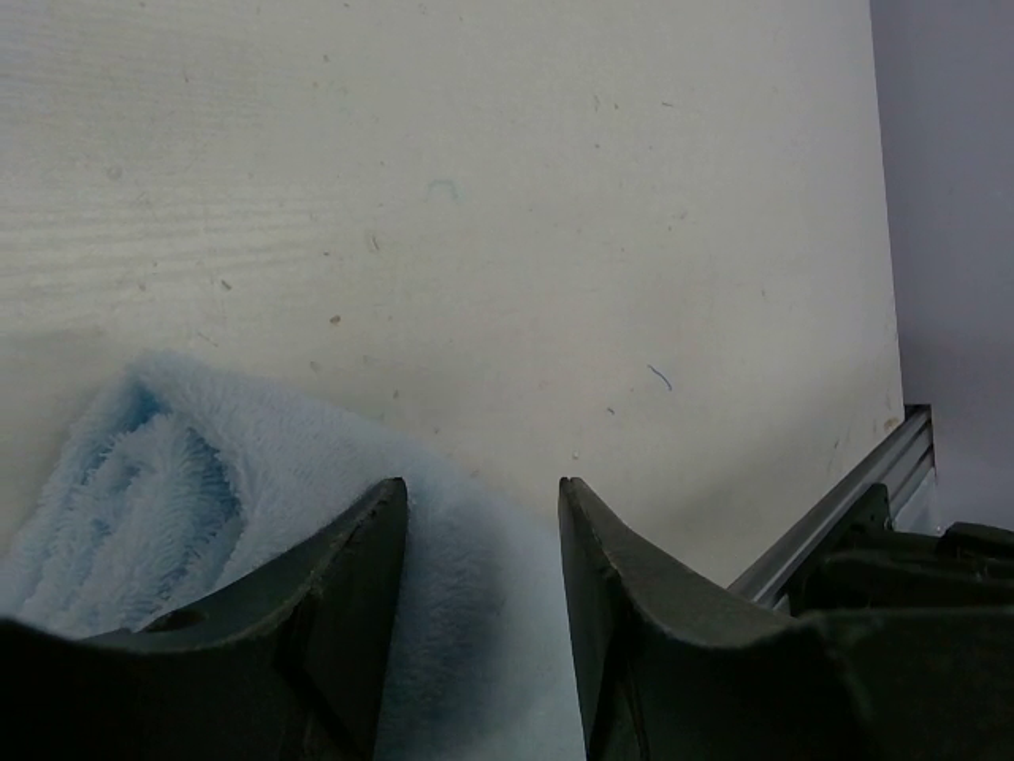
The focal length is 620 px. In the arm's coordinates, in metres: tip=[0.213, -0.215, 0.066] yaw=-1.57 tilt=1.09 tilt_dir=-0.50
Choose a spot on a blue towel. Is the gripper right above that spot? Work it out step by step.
Blue towel: at (195, 471)
Going straight down, the gripper lands at: (436, 481)
Gap right in the image ≈ -0.051 m
Gap up in the image ≈ 0.004 m
Image right, in the arm's axes = (cos(yaw), sin(yaw)) = (cos(-1.57), sin(-1.57)) = (0.001, -1.000)
Image up, in the arm's axes = (-sin(yaw), cos(yaw)) = (1.000, 0.001)
Move = gap right × image right + gap up × image up = -0.051 × (0.001, -1.000) + 0.004 × (1.000, 0.001) = (0.004, 0.051) m
Target = tip + move = (0.213, -0.215) + (0.004, 0.051) = (0.217, -0.164) m
Distance to move = √(0.004² + 0.051²) = 0.051 m
Lined up (within 0.02 m)? 0.051 ≥ 0.02, so no
